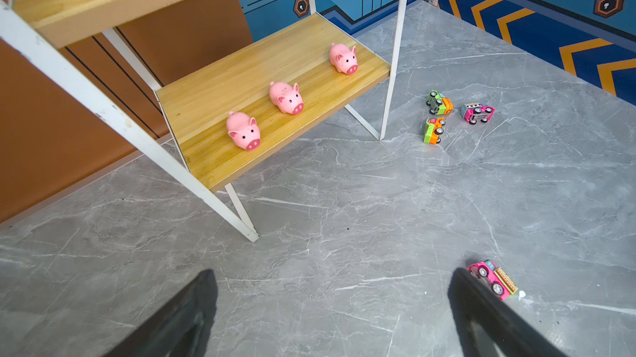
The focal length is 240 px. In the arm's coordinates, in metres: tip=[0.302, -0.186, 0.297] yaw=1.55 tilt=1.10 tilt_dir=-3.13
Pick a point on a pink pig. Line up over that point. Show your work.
Pink pig: at (241, 125)
Spot straight below the gripper: (345, 320)
Gap right in the image: about -0.107 m
Gap up in the image: about 0.165 m
Image right, in the arm's axes = (cos(yaw), sin(yaw)) = (cos(1.55), sin(1.55)) = (0.021, 1.000)
Image up, in the arm's axes = (-sin(yaw), cos(yaw)) = (-1.000, 0.021)
Move = gap right * image right + gap up * image up = -0.107 * (0.021, 1.000) + 0.165 * (-1.000, 0.021) = (-0.167, -0.104) m
New position = tip + move = (0.302, -0.186) + (-0.167, -0.104) = (0.135, -0.290) m
Distance to move = sqrt((-0.167)^2 + (-0.104)^2) = 0.197 m
Lined up already (within 0.02 m)? 0.197 >= 0.02, so no
